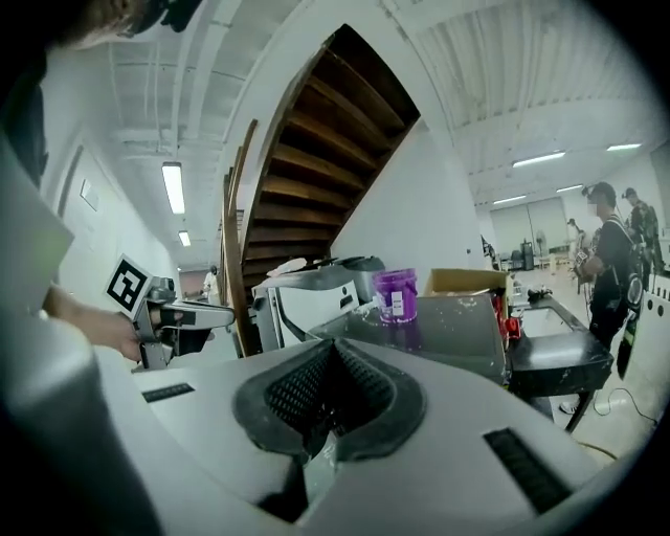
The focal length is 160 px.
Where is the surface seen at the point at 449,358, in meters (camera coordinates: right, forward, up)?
(0.239, 0.258, -0.197)

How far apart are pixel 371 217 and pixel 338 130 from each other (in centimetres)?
99.7

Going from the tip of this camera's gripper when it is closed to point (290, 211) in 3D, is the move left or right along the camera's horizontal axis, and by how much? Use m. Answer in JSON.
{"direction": "left", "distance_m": 0.446}

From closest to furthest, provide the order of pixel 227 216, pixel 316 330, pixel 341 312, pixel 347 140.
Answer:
pixel 316 330, pixel 341 312, pixel 347 140, pixel 227 216

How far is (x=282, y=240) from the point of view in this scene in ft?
5.588

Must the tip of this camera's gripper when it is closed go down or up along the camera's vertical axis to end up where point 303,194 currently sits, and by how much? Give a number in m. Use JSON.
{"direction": "up", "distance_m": 0.713}

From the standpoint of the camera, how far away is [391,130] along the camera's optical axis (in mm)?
1329

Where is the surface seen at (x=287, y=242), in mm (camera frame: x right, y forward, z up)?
(-593, 1920, 271)

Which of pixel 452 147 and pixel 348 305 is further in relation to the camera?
pixel 452 147

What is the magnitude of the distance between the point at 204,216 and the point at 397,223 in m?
3.432

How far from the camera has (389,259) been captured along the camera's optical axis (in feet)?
5.724

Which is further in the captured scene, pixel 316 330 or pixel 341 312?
pixel 341 312

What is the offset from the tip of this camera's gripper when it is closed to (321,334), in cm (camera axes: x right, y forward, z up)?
(-3.9, 42.3, -19.6)

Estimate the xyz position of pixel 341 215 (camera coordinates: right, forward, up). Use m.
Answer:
(0.093, 2.070, 0.658)

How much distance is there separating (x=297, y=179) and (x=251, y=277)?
131.0 cm

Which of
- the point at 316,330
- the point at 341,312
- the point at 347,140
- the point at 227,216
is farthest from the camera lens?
the point at 227,216

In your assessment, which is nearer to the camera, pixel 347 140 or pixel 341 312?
pixel 341 312

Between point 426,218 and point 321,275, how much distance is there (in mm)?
1272

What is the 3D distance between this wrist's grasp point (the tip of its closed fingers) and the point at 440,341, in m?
0.379

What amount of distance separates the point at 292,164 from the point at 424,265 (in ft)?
5.112

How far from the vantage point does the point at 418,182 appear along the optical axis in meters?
1.435

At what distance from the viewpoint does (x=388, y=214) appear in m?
1.680

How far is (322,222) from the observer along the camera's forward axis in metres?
1.842

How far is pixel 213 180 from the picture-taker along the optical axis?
1.762 metres

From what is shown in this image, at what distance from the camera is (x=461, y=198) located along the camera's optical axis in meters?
1.307

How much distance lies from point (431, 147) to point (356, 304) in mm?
1743

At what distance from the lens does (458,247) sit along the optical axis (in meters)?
1.319
